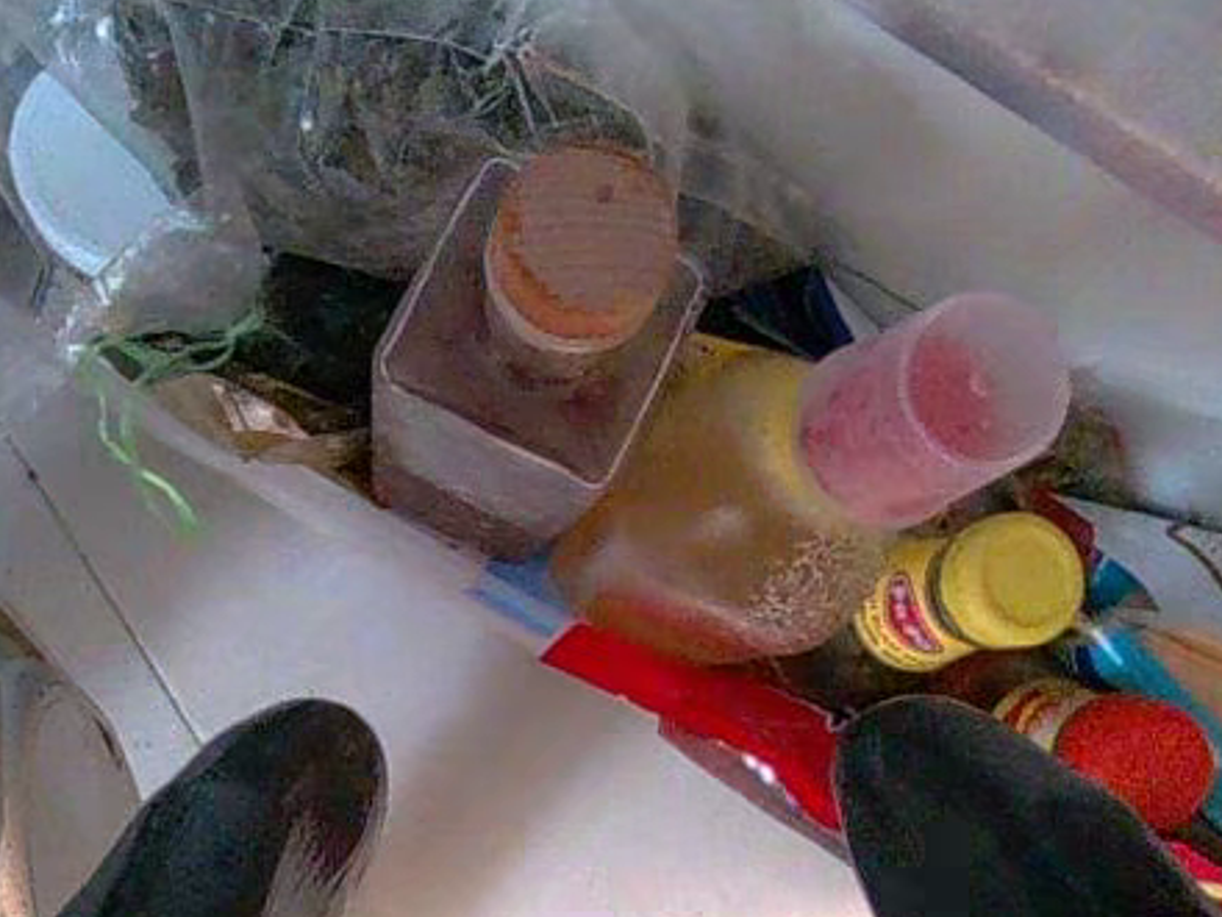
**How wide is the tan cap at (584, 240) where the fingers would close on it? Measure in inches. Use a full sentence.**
For the tan cap at (584, 240), the width is 1.3 inches.

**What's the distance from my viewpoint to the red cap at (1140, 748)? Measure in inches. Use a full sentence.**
The z-distance from the camera to the red cap at (1140, 748) is 10.1 inches.

